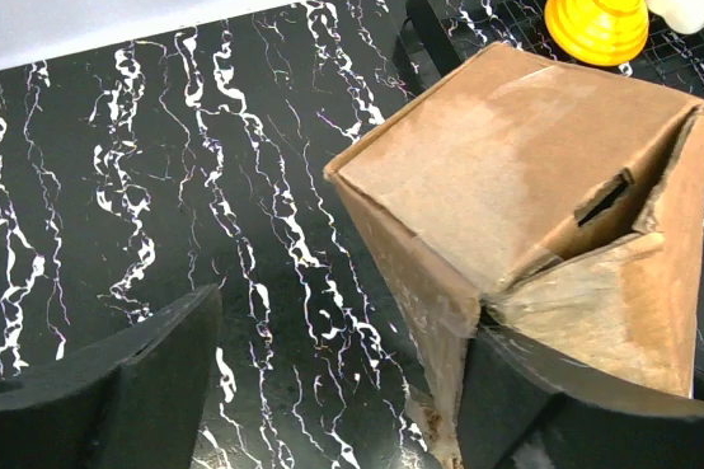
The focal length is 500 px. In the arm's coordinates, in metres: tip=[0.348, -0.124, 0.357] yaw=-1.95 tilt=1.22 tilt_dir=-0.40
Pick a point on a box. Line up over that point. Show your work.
Box: at (531, 193)
Going straight down, the gripper lands at: (306, 374)
Gap right in the image ≈ 0.045 m
Gap up in the image ≈ 0.014 m
Image right, in the arm's axes = (cos(yaw), sin(yaw)) = (cos(-1.95), sin(-1.95)) = (-0.370, -0.929)
Image up, in the arm's axes = (-sin(yaw), cos(yaw)) = (0.929, -0.370)
Move = gap right × image right + gap up × image up = 0.045 × (-0.370, -0.929) + 0.014 × (0.929, -0.370) = (-0.004, -0.047) m
Target = tip + move = (0.348, -0.124) + (-0.004, -0.047) = (0.344, -0.171) m
Distance to move = √((-0.004)² + (-0.047)²) = 0.047 m
Lined up already (within 0.02 m)? 0.047 ≥ 0.02, so no
